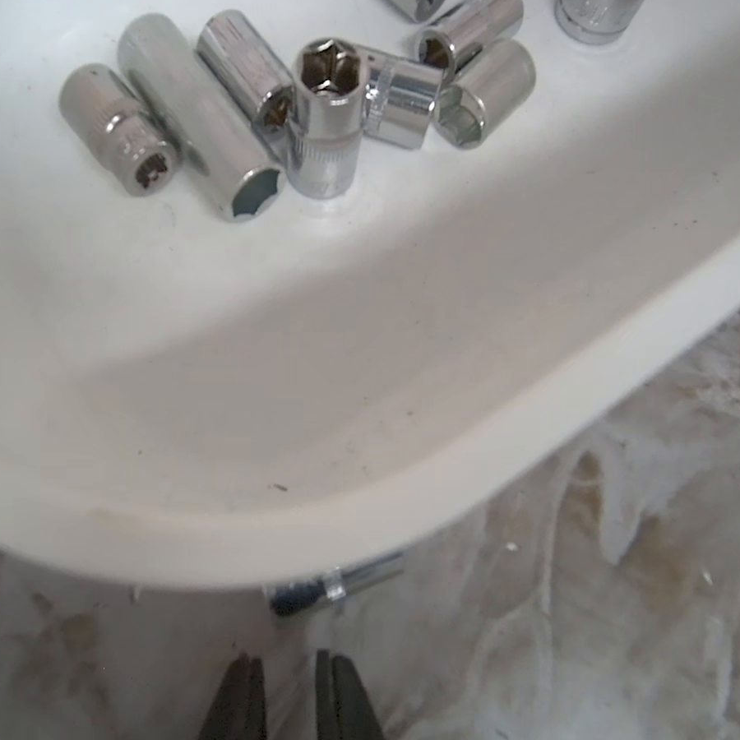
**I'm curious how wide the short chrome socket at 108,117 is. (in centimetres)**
1.5 centimetres

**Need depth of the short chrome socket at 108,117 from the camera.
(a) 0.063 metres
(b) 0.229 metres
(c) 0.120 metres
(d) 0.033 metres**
c

